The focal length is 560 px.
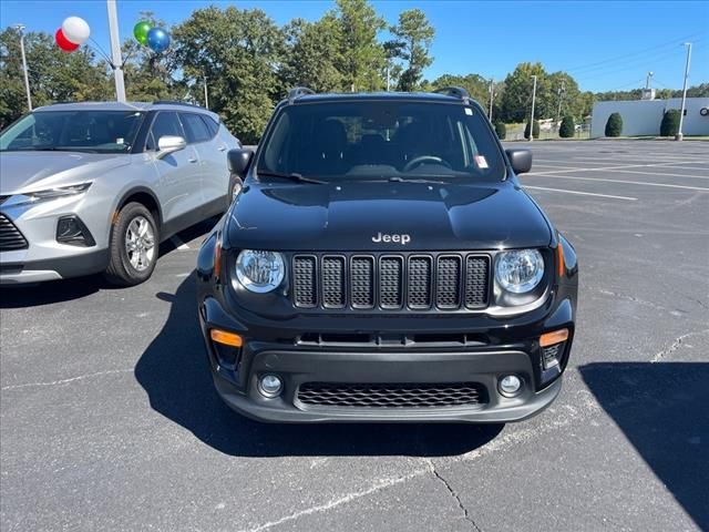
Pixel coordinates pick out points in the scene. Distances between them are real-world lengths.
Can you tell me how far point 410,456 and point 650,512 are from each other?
1.12 metres

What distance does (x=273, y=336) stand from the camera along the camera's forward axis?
8.15 ft

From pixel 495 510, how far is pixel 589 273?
4.18m

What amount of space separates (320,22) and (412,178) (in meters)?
55.5

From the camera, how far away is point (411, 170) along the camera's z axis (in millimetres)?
3586

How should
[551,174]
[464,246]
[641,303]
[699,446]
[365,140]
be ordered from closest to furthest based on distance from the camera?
[464,246], [699,446], [365,140], [641,303], [551,174]

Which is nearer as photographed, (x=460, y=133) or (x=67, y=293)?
(x=460, y=133)

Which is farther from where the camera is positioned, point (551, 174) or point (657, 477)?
point (551, 174)

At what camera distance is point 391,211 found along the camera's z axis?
2758 mm

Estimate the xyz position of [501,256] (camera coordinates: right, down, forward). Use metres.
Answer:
(0.66, -0.04, 2.52)

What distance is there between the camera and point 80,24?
12.9 metres

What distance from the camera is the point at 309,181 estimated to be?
3428mm

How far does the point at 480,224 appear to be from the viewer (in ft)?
8.64

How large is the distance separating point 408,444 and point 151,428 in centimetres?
146

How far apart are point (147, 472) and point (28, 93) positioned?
150 feet

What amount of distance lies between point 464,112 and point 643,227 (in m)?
5.74

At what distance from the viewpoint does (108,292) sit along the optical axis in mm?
5543

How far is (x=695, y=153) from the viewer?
27.8 metres

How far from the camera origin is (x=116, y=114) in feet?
20.6

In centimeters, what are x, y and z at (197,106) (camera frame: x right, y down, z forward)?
(-226, -229, 802)

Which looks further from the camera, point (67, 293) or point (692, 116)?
point (692, 116)

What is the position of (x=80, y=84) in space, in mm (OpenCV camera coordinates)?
(-23137, -15284, 46906)

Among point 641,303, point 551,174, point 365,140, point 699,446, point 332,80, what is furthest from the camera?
point 332,80
